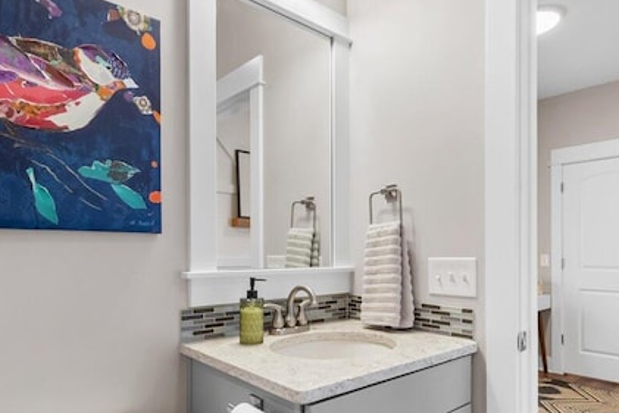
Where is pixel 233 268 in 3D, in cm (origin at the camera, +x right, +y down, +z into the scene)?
(-26, 21, 150)

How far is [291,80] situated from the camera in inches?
70.6

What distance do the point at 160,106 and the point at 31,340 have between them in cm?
72

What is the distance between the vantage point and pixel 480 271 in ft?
4.76

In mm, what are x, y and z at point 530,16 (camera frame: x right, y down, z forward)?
(670, -577, 1442)

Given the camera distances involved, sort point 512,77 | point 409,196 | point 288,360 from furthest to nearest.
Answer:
point 409,196 > point 512,77 > point 288,360

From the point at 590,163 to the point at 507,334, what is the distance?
335 cm

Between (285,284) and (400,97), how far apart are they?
804 mm

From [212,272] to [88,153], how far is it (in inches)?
19.5

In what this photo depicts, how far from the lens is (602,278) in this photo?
13.0 ft

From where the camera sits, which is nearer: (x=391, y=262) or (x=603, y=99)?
(x=391, y=262)

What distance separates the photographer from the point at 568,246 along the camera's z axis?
417 centimetres

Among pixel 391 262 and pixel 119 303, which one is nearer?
pixel 119 303

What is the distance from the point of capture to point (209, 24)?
4.77ft

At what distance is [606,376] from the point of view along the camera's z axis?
3891mm

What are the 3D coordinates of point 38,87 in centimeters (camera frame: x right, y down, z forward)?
(-67, -30, 111)

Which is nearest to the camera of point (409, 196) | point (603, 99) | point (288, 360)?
point (288, 360)

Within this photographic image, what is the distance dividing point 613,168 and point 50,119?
4.26 metres

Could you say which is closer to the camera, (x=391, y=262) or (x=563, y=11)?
(x=391, y=262)

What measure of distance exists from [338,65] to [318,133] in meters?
0.29

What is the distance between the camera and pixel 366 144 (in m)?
1.81

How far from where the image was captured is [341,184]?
6.13ft

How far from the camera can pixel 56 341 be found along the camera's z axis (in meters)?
1.10
